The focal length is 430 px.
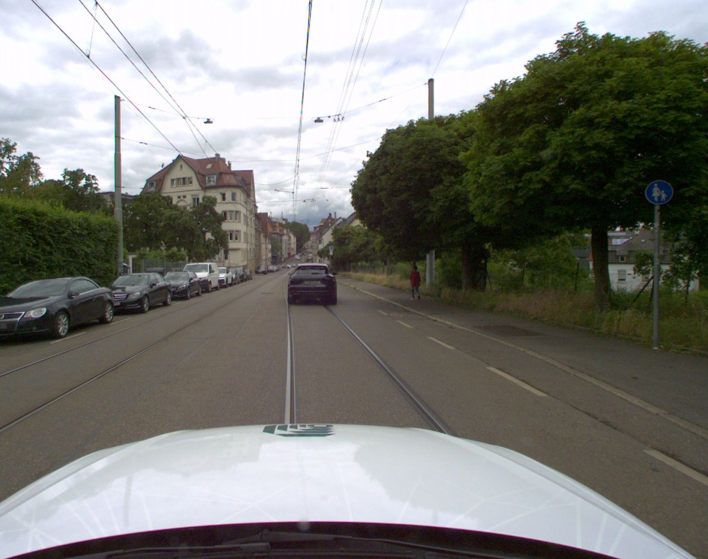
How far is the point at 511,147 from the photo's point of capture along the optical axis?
31.2 feet

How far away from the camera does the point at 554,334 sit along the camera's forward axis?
10083mm

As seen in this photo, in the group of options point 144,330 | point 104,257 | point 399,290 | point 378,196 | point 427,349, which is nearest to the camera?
point 427,349

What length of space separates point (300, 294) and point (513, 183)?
9131 millimetres

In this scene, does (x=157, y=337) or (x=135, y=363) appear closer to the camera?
(x=135, y=363)

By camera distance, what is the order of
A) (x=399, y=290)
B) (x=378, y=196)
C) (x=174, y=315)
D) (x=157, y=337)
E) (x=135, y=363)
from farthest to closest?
(x=399, y=290) → (x=378, y=196) → (x=174, y=315) → (x=157, y=337) → (x=135, y=363)

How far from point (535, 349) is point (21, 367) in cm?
869

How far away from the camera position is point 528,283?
617 inches

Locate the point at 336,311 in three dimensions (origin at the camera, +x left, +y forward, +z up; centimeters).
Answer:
(68, 1461, -105)

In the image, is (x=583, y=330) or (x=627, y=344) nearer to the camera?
(x=627, y=344)

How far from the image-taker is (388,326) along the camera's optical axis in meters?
11.4

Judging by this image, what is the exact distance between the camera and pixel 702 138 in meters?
8.41

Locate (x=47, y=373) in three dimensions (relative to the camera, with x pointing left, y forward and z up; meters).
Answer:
(4.47, 5.73, -1.37)

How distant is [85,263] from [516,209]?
17.0 m

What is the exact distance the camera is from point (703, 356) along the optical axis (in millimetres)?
7625

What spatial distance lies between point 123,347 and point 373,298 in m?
15.1

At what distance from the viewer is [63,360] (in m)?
6.57

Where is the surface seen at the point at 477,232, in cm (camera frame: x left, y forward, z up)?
(-392, 1472, 154)

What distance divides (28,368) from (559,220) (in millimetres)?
10382

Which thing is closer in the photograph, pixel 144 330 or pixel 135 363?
pixel 135 363

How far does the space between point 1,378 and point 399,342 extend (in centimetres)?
681

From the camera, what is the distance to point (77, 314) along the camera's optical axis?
385 inches

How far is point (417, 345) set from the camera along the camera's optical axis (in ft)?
28.3
